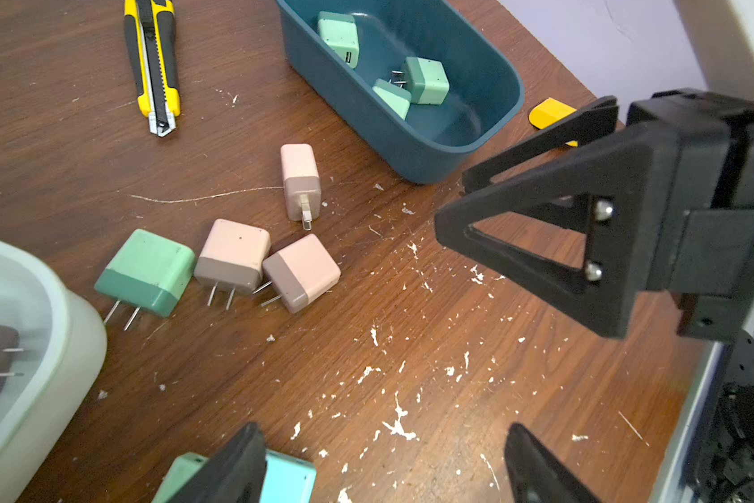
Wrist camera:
- How far past the fingertips, in the pointing direction, is the green plug located at (x=145, y=271) (mm)? Digits only.
= 112
- Sideways adjustment for the green plug located at (x=145, y=271) (mm)?
= left: 155
